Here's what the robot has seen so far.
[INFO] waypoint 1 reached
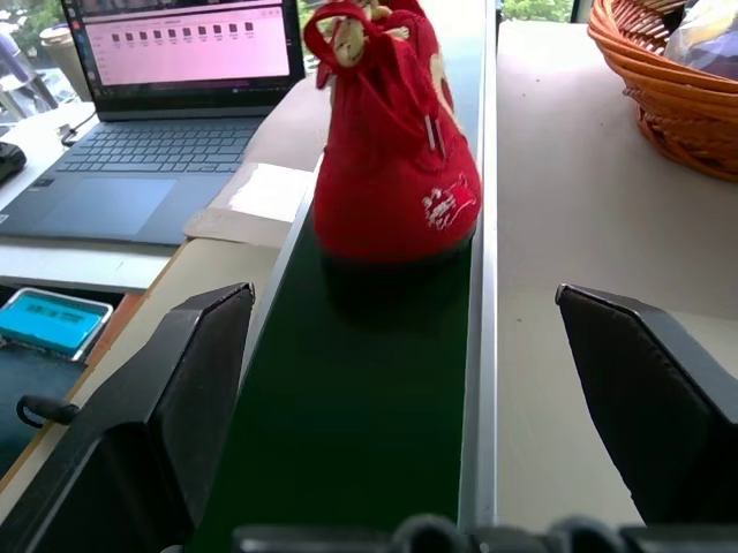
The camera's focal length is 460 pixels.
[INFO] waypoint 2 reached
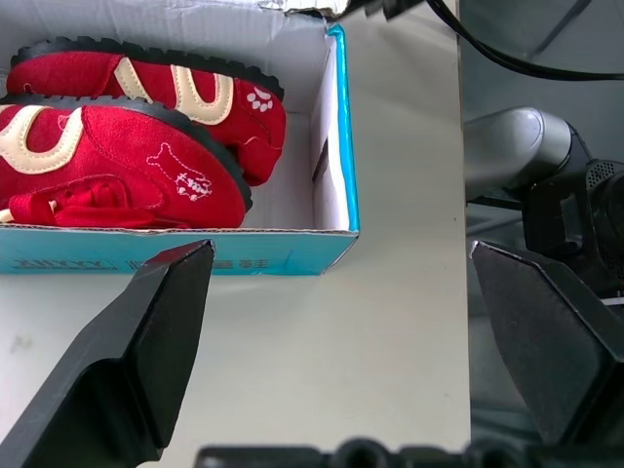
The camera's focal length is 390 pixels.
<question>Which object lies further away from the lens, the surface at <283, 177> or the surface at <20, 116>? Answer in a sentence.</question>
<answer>Of the surface at <283, 177> and the surface at <20, 116>, the one with the larger depth is the surface at <283, 177>.</answer>
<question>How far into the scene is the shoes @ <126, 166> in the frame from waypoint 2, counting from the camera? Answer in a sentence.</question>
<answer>The shoes @ <126, 166> in the frame from waypoint 2 is at a depth of 0.176 meters.</answer>
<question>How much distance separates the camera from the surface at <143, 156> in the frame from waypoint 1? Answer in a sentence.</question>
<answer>The distance from the camera to the surface at <143, 156> in the frame from waypoint 1 is 0.590 meters.</answer>
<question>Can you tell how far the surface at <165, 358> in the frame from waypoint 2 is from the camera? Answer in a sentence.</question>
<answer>The depth of the surface at <165, 358> in the frame from waypoint 2 is 0.071 meters.</answer>
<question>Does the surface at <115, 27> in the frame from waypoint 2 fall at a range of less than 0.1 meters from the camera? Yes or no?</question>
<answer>no</answer>
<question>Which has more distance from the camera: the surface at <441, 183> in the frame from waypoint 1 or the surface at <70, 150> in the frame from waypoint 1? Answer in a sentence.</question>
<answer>In terms of distance to the camera, between the surface at <70, 150> in the frame from waypoint 1 and the surface at <441, 183> in the frame from waypoint 1 the larger belongs to the surface at <70, 150> in the frame from waypoint 1.</answer>
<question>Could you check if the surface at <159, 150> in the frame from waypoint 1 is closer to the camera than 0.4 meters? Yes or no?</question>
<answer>no</answer>
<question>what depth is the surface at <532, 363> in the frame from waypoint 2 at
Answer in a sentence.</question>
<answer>The distance from the camera to the surface at <532, 363> in the frame from waypoint 2 is 0.077 meters.</answer>
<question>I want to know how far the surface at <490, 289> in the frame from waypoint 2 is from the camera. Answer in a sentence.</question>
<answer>The distance from the camera to the surface at <490, 289> in the frame from waypoint 2 comes out to 0.095 meters.</answer>
